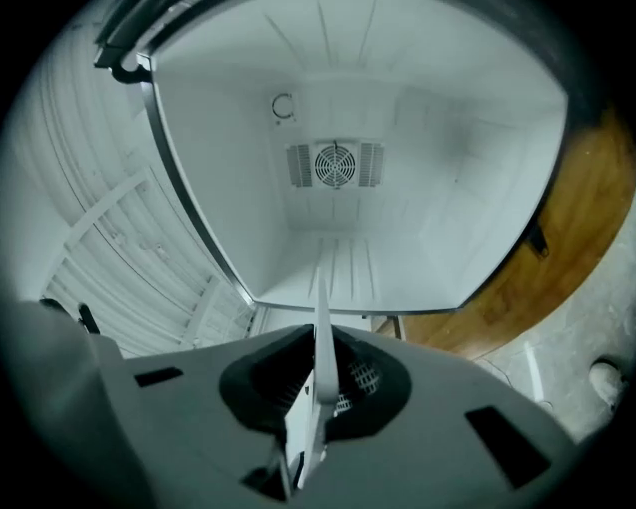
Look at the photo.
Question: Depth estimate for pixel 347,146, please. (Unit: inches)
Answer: Pixel 347,146 sits about 10.2 in away.

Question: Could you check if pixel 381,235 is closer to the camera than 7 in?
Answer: no

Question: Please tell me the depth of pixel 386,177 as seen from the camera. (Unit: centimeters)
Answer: 29.0 cm.

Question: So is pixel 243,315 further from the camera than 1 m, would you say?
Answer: yes

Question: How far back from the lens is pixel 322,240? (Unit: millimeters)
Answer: That's 384 mm.

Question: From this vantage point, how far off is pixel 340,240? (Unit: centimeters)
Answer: Close to 38.0 cm.

